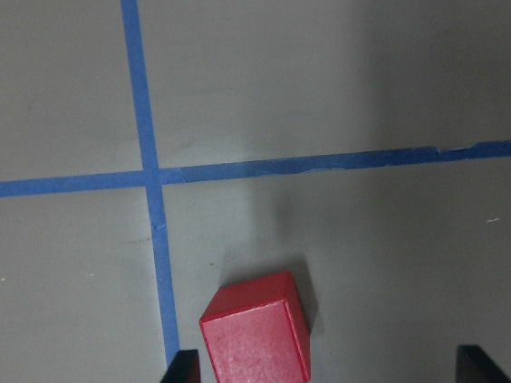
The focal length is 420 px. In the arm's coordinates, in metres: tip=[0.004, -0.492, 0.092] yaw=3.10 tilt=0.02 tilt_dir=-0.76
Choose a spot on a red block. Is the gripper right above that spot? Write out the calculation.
Red block: at (252, 324)
Going straight down, the gripper lands at: (316, 280)
Gap right in the image ≈ -0.036 m
Gap up in the image ≈ -0.010 m
Image right, in the arm's axes = (cos(yaw), sin(yaw)) = (cos(3.10), sin(3.10)) = (-0.999, 0.042)
Image up, in the arm's axes = (-sin(yaw), cos(yaw)) = (-0.042, -0.999)
Move = gap right × image right + gap up × image up = -0.036 × (-0.999, 0.042) + (-0.010) × (-0.042, -0.999) = (0.036, 0.008) m
Target = tip + move = (0.004, -0.492) + (0.036, 0.008) = (0.040, -0.484) m
Length of the move = √(0.036² + 0.008²) = 0.037 m
Lined up (within 0.02 m)? 0.037 ≥ 0.02, so no
